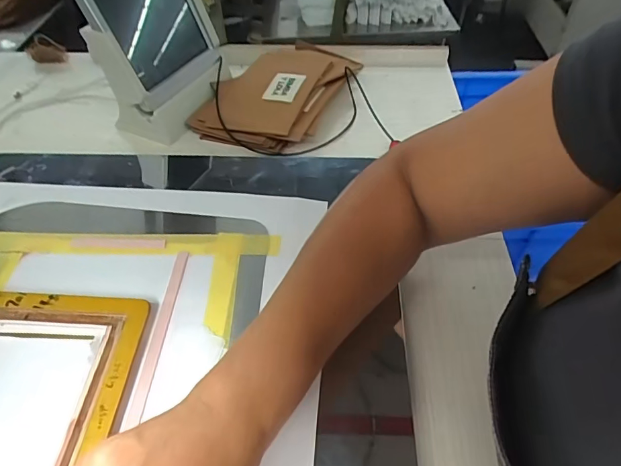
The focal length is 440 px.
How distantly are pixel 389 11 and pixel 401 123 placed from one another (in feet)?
3.66

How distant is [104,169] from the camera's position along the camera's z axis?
49.0cm

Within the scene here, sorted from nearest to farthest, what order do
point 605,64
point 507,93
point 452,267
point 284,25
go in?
point 605,64 → point 507,93 → point 452,267 → point 284,25

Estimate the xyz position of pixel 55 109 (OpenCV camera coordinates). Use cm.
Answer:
(-36.2, -17.5, 62.2)

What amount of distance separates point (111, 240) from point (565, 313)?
0.38 meters

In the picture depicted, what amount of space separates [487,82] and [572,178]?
1.771 feet

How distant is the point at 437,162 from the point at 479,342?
0.15m

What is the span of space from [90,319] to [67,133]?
351 mm

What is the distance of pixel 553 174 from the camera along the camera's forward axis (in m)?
0.27

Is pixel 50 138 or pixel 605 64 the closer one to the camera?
pixel 605 64

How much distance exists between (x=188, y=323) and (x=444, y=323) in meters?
0.22

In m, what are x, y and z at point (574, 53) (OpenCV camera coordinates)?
(0.142, -0.097, 0.236)

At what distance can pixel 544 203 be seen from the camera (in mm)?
281

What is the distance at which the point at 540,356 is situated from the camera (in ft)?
0.76

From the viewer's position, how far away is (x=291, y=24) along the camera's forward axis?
5.282ft

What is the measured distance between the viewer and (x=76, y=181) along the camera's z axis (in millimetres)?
479

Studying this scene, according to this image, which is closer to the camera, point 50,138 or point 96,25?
point 96,25

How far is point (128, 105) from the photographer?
1.738 feet

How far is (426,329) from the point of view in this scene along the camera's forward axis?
14.64 inches

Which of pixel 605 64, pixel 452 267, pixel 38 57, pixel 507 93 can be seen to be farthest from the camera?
pixel 38 57

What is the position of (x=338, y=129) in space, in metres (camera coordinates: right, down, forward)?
(0.036, -0.132, 0.562)

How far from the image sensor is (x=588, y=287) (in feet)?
0.73

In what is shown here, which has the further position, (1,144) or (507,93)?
(1,144)
